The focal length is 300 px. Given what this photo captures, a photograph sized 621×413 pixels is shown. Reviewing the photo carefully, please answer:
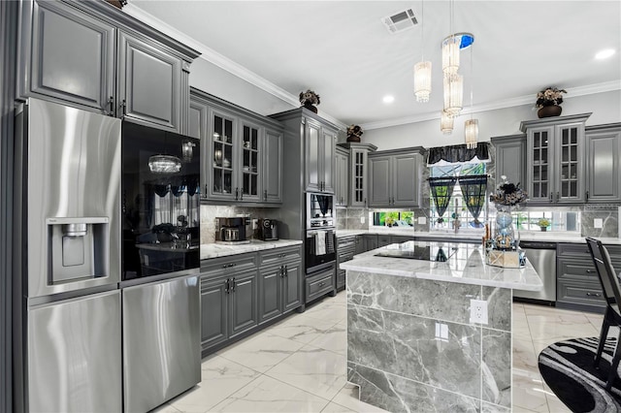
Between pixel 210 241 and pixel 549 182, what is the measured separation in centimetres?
479

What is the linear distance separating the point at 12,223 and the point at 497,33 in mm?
4204

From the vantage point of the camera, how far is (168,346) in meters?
2.08

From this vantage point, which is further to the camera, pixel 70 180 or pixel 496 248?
pixel 496 248

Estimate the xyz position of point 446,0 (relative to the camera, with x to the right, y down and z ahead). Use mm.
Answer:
(1166, -1764, 2602)

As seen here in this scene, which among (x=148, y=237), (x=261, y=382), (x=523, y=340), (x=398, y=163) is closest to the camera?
(x=148, y=237)

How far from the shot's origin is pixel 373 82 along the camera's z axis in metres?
4.33

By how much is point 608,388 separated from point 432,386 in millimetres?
1488

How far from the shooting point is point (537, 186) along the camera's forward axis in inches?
179

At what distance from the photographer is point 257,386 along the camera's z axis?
2.33 metres

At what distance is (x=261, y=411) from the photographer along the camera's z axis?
2037mm

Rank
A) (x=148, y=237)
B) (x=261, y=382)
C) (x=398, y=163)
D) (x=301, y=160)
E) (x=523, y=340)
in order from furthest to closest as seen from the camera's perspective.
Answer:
(x=398, y=163) → (x=301, y=160) → (x=523, y=340) → (x=261, y=382) → (x=148, y=237)

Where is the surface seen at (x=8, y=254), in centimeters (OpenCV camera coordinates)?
(-157, 25, 158)

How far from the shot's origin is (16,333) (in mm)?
1556

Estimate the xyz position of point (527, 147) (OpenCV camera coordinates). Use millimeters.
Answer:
(3256, -881, 4566)

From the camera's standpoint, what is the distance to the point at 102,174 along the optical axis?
5.72 ft

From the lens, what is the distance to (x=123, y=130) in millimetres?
1845

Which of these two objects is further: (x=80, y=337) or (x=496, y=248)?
(x=496, y=248)

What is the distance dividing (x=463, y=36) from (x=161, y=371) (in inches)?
157

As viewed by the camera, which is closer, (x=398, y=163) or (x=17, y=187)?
(x=17, y=187)

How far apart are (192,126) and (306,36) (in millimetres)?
1494

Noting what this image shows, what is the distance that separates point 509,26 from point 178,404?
14.3ft

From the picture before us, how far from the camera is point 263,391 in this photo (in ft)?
7.43
